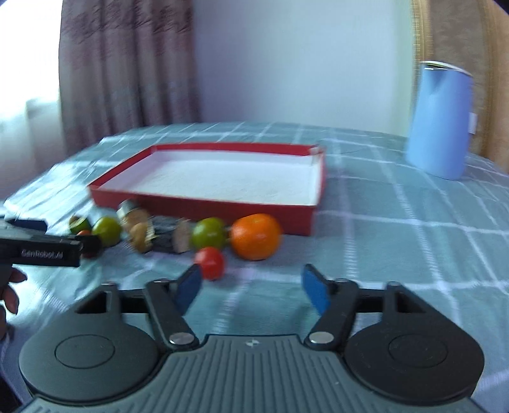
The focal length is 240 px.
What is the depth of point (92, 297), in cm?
7.0
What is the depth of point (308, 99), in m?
1.08
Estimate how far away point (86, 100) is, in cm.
82.1
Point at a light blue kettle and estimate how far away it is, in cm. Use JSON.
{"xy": [439, 138], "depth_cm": 34.1}
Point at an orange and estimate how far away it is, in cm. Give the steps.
Location: (255, 235)
Endpoints: (230, 236), (280, 236)
Apparent size = 280 - 230 = 50 px
True size ≈ 4.4 cm
Depth = focal length · true size / apparent size = 240 · 4.4 / 50 = 21.1 cm
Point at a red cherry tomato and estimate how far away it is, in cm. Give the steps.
Location: (209, 257)
Endpoints: (202, 248), (219, 278)
Apparent size = √((219 - 202)² + (278 - 248)²) = 34 px
True size ≈ 2.7 cm
Depth = focal length · true size / apparent size = 240 · 2.7 / 34 = 19.1 cm
